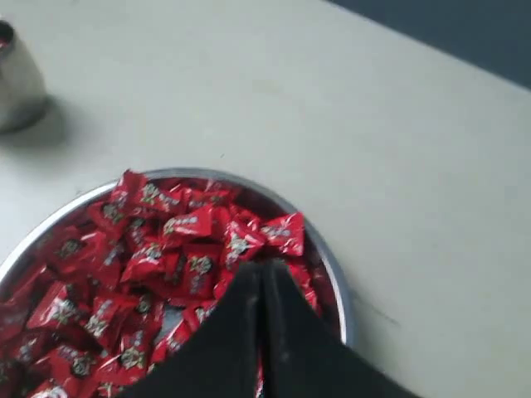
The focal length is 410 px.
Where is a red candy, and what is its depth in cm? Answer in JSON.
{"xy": [283, 231], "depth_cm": 28.6}
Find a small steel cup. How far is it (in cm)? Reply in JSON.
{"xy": [22, 91], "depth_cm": 35.3}
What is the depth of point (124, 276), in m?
0.28
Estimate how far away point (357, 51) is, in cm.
45.8
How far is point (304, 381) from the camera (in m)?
0.06
